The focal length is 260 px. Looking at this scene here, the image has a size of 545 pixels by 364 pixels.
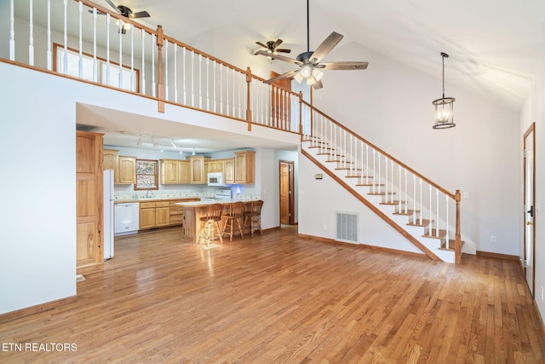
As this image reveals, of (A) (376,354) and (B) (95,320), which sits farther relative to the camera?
(B) (95,320)

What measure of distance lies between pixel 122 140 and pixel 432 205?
283 inches

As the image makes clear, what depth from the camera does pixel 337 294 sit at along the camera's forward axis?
3.31 meters

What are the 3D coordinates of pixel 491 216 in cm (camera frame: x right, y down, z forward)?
(424, 66, 498)

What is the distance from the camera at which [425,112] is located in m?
5.68

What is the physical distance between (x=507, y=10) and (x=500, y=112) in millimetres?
3596

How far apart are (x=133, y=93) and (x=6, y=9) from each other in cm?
355

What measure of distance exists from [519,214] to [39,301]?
7.35 meters

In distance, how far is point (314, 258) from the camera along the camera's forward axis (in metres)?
4.82

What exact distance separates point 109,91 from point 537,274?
5.48 metres

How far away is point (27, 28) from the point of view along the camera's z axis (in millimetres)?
5195

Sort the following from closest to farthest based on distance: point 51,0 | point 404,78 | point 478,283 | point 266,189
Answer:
point 478,283 → point 51,0 → point 404,78 → point 266,189

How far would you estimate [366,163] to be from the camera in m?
6.28

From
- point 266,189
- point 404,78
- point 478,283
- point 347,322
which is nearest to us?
point 347,322

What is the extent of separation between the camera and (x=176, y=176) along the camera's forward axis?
28.0ft

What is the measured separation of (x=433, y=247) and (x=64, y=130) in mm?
5926

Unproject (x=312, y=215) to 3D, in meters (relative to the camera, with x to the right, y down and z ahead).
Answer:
(1.00, 0.84, 6.52)

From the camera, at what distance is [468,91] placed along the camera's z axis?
5.13 m

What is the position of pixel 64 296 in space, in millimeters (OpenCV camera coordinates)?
(-2453, 1344, 3035)

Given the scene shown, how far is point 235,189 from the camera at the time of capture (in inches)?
315

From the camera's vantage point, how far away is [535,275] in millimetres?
3006

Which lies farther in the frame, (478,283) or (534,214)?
(478,283)

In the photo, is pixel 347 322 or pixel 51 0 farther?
pixel 51 0
